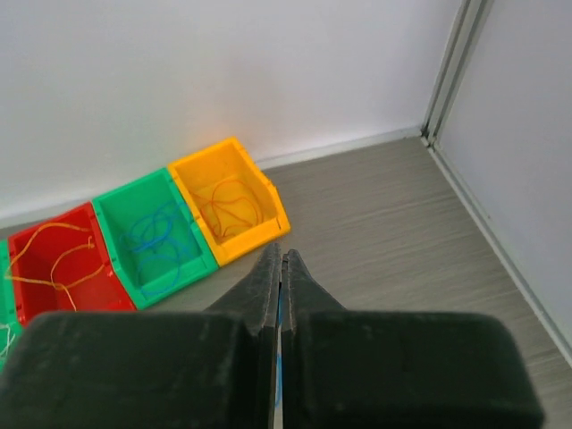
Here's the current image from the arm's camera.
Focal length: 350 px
1. Which is farther from the spot the photo was taken from, the blue coil located at [152, 241] or point [127, 23]?
the blue coil located at [152, 241]
2. In this image, is the orange coil located at [228, 206] over 1 metre away from the camera? Write 1 for yes and 0 for no.
0
3. What's the range from the camera to point [215, 235]?
0.553 metres
